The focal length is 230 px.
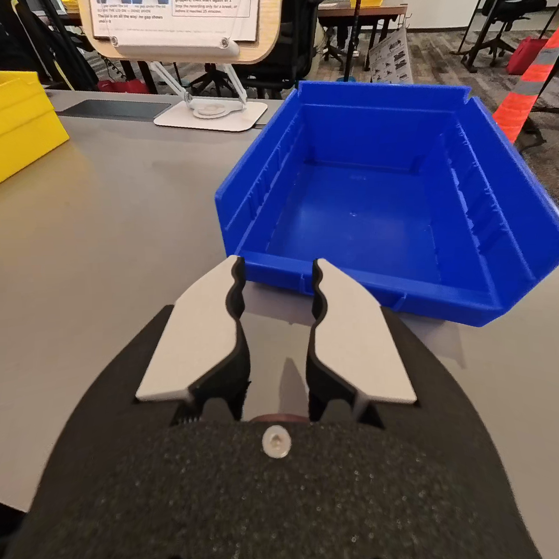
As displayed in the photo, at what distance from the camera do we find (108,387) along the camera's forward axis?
6.2 cm

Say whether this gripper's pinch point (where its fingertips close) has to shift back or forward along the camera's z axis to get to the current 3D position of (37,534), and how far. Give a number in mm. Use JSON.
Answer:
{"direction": "back", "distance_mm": 103}

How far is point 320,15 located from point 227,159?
1.924 meters

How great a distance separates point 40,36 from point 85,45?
64.99 inches

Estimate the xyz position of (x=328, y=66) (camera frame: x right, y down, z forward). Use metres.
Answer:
(0.680, -2.929, 3.230)

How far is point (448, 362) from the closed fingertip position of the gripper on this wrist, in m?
0.164

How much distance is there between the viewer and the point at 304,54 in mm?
1456

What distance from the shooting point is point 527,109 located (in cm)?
124.8

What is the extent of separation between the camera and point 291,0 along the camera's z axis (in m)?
1.222

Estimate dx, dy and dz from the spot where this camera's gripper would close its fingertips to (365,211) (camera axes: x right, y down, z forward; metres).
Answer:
(0.113, -0.078, 0.163)

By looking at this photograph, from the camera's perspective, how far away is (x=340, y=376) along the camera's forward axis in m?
0.066

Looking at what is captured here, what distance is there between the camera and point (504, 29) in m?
3.037

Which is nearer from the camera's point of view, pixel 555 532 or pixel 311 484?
pixel 311 484

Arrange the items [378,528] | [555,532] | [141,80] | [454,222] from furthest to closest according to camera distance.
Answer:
[141,80]
[454,222]
[555,532]
[378,528]

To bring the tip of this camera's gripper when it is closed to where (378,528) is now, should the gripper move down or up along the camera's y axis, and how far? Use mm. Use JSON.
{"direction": "down", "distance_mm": 52}

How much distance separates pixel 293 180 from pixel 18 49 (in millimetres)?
1492

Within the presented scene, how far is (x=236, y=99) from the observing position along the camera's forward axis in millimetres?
601

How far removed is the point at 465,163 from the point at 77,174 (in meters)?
0.552

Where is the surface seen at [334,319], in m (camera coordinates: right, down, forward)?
(0.020, 0.015, 0.085)

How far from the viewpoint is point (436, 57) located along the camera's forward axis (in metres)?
3.409

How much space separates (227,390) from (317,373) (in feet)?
0.090

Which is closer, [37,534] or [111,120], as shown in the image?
[37,534]

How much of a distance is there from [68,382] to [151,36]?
516 millimetres

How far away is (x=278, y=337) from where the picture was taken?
206 mm

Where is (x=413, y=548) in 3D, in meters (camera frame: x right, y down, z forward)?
(0.021, 0.043, 0.037)

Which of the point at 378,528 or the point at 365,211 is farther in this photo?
the point at 365,211

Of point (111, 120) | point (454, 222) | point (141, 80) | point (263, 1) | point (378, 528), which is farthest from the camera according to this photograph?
point (141, 80)
